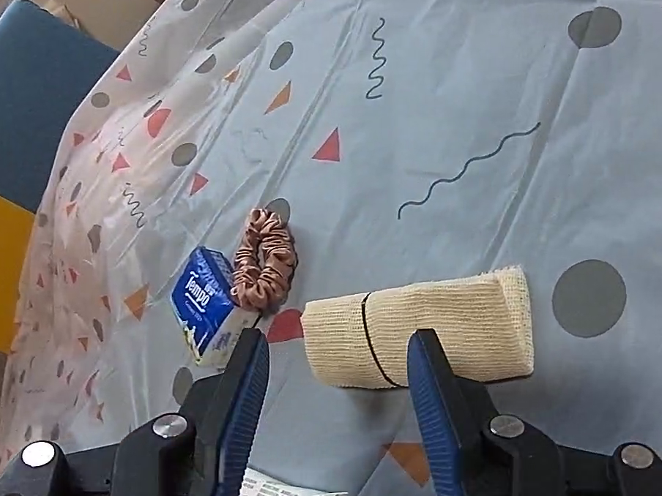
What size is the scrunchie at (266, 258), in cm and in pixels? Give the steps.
True size ~ 6.5 cm
Edge pixels: (251, 311), (278, 213)
Size in pixels = sqrt((278 - 251)**2 + (311 - 213)**2) = 102 px
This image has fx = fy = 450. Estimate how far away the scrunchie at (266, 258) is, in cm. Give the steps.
Distance from the camera = focal length * true size / size in pixels = 450 * 6.5 / 102 = 28.7 cm
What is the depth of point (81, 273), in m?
0.50
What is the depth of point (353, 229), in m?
0.26
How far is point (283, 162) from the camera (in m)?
0.33
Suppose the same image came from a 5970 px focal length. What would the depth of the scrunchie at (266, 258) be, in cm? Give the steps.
Distance from the camera = focal length * true size / size in pixels = 5970 * 6.5 / 102 = 380.4 cm
